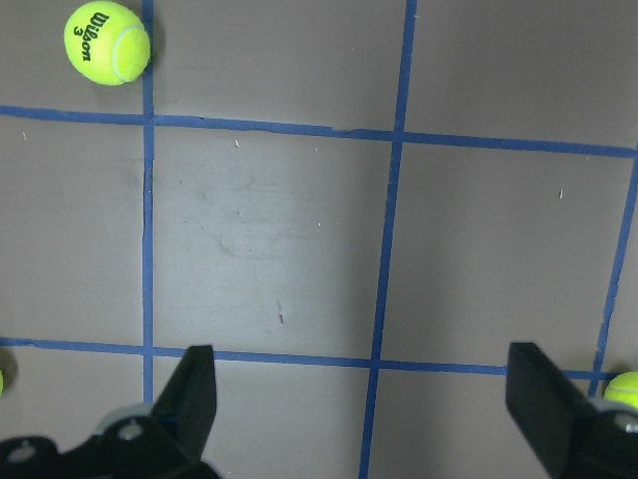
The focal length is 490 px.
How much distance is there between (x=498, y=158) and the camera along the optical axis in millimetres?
470

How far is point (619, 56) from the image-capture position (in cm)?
45.1

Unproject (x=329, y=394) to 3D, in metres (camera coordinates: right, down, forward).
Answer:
(0.012, 0.166, 0.523)

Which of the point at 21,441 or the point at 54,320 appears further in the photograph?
the point at 54,320

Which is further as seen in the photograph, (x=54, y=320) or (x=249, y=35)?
(x=54, y=320)

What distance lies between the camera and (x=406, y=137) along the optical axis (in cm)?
46.6

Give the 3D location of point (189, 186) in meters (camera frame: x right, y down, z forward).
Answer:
(-0.126, -0.052, 0.475)

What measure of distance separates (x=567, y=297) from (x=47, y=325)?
539 millimetres

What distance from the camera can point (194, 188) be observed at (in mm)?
475

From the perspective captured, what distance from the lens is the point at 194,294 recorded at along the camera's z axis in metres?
0.498

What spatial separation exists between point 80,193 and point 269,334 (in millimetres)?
233

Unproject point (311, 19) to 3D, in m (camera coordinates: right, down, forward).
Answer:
(-0.007, -0.202, 0.443)

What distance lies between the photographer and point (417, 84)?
45.5 centimetres

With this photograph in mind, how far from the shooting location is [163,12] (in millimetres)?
441

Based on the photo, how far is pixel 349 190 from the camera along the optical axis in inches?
18.75

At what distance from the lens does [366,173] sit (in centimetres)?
47.3

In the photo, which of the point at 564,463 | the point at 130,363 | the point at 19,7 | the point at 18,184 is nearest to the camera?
the point at 564,463

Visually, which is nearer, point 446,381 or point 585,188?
point 585,188

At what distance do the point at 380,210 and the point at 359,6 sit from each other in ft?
0.621

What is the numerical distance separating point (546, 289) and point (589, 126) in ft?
0.547

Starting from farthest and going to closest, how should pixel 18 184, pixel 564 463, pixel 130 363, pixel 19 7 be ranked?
pixel 130 363 → pixel 18 184 → pixel 19 7 → pixel 564 463

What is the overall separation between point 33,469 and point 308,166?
1.314 feet

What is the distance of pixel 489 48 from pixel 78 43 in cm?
35.8
